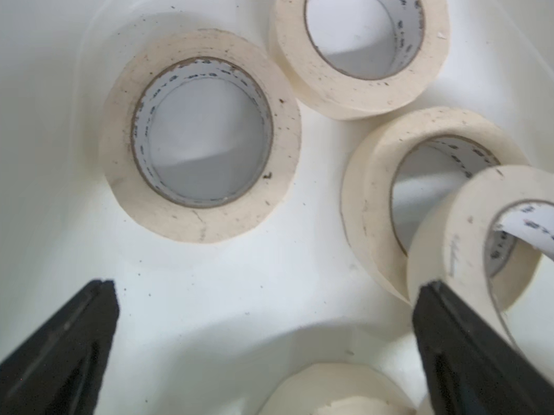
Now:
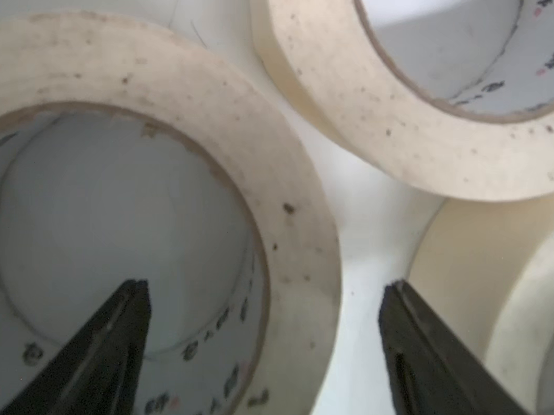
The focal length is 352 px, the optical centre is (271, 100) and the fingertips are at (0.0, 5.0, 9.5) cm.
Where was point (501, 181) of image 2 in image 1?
[367, 102]
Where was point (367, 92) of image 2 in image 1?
[312, 63]
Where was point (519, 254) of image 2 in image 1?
[379, 137]
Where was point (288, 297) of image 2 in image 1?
[280, 135]
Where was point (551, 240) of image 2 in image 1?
[391, 129]
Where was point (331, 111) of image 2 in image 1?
[297, 70]
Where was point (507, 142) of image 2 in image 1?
[368, 87]
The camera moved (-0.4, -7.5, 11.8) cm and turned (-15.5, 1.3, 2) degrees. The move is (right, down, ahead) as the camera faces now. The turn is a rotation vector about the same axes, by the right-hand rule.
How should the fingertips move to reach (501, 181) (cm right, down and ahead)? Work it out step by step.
Same point in image 1: (367, 102)
Lens distortion: small
With the camera's turn undone = (367, 102) rotated by (15.5, -1.3, -2) degrees = (360, 1)
Parallax in y = 1 - 181 = -180 px
Pixels from centre = 1 - 100 = -99 px
Depth = (focal length * move down - pixels from centre * move ahead) / parallax = (352 * (-7.5) - (-99) * 11.8) / (-180) = (-2640 - (-1168.2)) / (-180) = -1471.8 / (-180) = 8.2 cm
Right of the camera = (x - centre x) * depth / focal length = (501 - 271) * 8.2 / 352 = 5.4 cm
Down from the camera = (y - centre y) * depth / focal length = (181 - 100) * 8.2 / 352 = 1.9 cm
Offset = (right, down, depth) - fingertips = (5.4, 1.9, 8.2) - (0.0, 5.0, 9.5) = (5.4, -3.1, -1.3) cm
Between the fingers? no
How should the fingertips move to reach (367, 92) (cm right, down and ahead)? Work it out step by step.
Same point in image 1: (312, 63)
Lens distortion: small
With the camera's turn undone = (312, 63) rotated by (15.5, -1.3, -2) degrees = (303, -40)
Parallax in y = -40 - 92 = -132 px
Pixels from centre = -40 - 100 = -140 px
Depth = (focal length * move down - pixels from centre * move ahead) / parallax = (352 * (-7.5) - (-140) * 11.8) / (-132) = (-2640 - (-1652)) / (-132) = -988 / (-132) = 7.5 cm
Right of the camera = (x - centre x) * depth / focal length = (367 - 271) * 7.5 / 352 = 2.0 cm
Down from the camera = (y - centre y) * depth / focal length = (92 - 100) * 7.5 / 352 = -0.2 cm
Offset = (right, down, depth) - fingertips = (2.0, -0.2, 7.5) - (0.0, 5.0, 9.5) = (2.0, -5.2, -2.0) cm
Between the fingers? no
